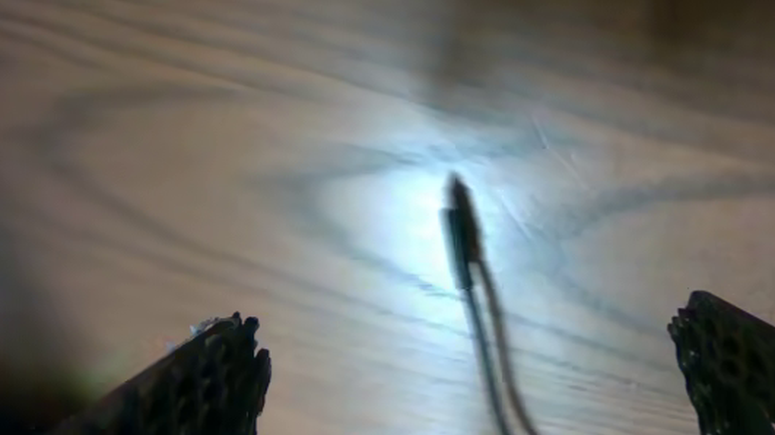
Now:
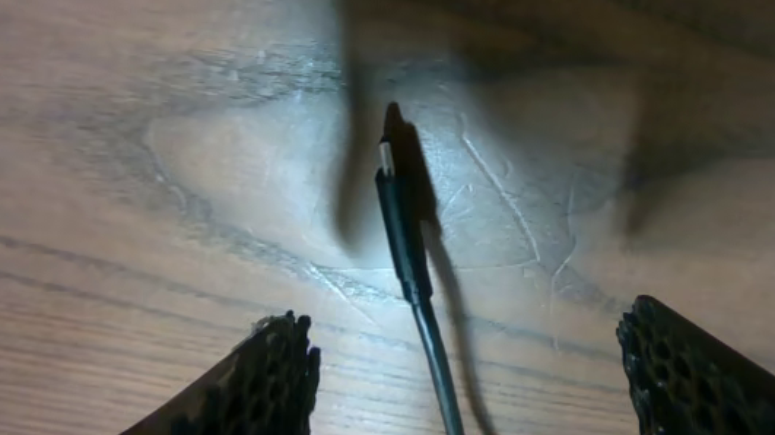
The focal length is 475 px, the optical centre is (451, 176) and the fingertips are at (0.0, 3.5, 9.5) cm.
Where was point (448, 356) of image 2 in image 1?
[489, 344]
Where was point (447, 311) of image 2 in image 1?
[487, 306]
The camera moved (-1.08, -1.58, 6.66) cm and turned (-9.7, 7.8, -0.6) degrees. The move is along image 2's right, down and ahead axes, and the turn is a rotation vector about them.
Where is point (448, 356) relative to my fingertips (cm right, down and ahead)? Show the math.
Same point in image 1: (489, 344)
Lens distortion: small
Without the rotation = (489, 344) rotated by (9.7, -7.8, 0.6) degrees = (423, 258)
Disparity in y = 258 − 356 = -98 px
Pixels from centre = 258 − 176 = 82 px
Depth = (focal length × move down − pixels from centre × move ahead) ÷ disparity = (475 × (-1.58) − 82 × 6.66) ÷ (-98) = (-750.5 − 546.12) ÷ (-98) = -1296.62 ÷ (-98) = 13.2 cm
Right of the camera = (x − centre x) × depth ÷ focal length = (448 − 451) × 13.2 ÷ 475 = -0.1 cm
Down from the camera = (y − centre y) × depth ÷ focal length = (356 − 176) × 13.2 ÷ 475 = 5.0 cm
Offset = (right, down, depth) − fingertips = (-0.1, 5.0, 13.2) − (0.0, 3.5, 9.5) = (-0.1, 1.5, 3.7) cm
If I closed now, would that point be between the fingertips? no
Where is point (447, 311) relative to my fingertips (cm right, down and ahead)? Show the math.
Same point in image 1: (487, 306)
Lens distortion: small
Without the rotation = (487, 306) rotated by (9.7, -7.8, 0.6) degrees = (421, 222)
Disparity in y = 222 − 311 = -89 px
Pixels from centre = 222 − 176 = 46 px
Depth = (focal length × move down − pixels from centre × move ahead) ÷ disparity = (475 × (-1.58) − 46 × 6.66) ÷ (-89) = (-750.5 − 306.36) ÷ (-89) = -1056.86 ÷ (-89) = 11.9 cm
Right of the camera = (x − centre x) × depth ÷ focal length = (447 − 451) × 11.9 ÷ 475 = -0.1 cm
Down from the camera = (y − centre y) × depth ÷ focal length = (311 − 176) × 11.9 ÷ 475 = 3.4 cm
Offset = (right, down, depth) − fingertips = (-0.1, 3.4, 11.9) − (0.0, 3.5, 9.5) = (-0.1, -0.1, 2.4) cm
If I closed now, would that point be between the fingertips? no
